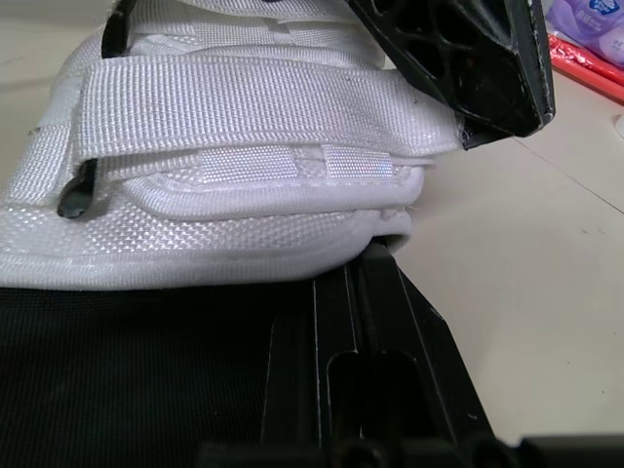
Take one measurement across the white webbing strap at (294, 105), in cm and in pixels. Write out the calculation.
Actual size ≈ 7.6 cm
Edge pixels: (78, 109), (438, 103)
Apparent size = √((438 - 78)² + (109 - 103)²) = 360 px
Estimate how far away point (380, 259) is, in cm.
7.5
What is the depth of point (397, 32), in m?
0.08
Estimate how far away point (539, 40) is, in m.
0.07
